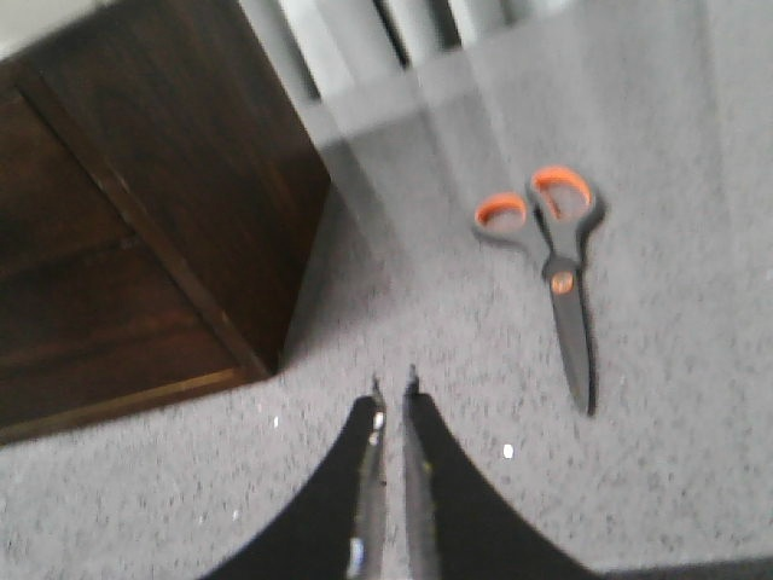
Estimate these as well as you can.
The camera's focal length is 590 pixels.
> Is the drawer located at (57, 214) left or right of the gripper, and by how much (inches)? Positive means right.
-6.2
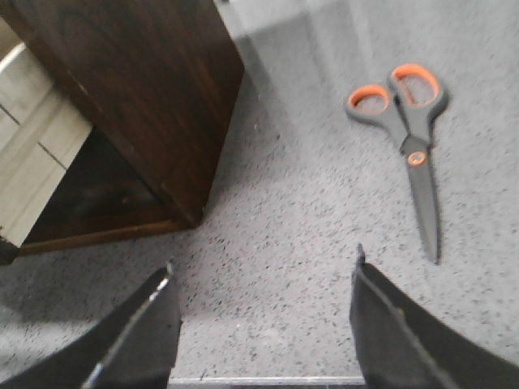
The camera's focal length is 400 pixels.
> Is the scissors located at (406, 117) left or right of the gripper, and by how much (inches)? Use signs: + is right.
4.5
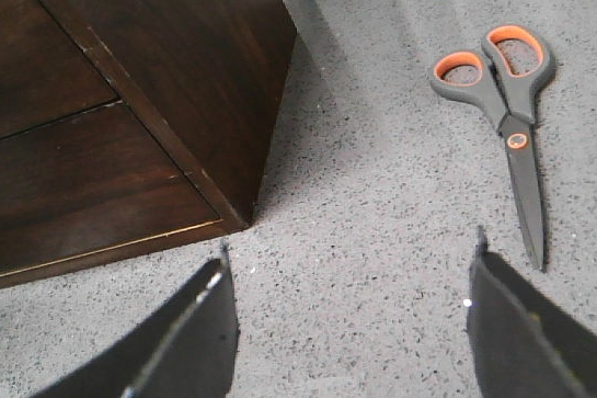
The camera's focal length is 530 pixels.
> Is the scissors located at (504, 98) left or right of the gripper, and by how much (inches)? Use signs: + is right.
3.9
